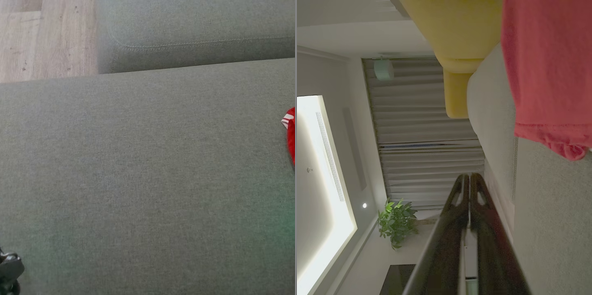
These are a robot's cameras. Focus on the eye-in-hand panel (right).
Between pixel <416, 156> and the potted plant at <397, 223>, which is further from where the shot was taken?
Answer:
pixel <416, 156>
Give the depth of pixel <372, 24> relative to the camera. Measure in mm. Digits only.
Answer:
1738
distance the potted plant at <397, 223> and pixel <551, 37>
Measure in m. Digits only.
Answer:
3.65
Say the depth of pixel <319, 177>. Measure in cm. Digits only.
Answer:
277
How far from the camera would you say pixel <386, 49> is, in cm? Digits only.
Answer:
286
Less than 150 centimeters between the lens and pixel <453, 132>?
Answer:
Nope.
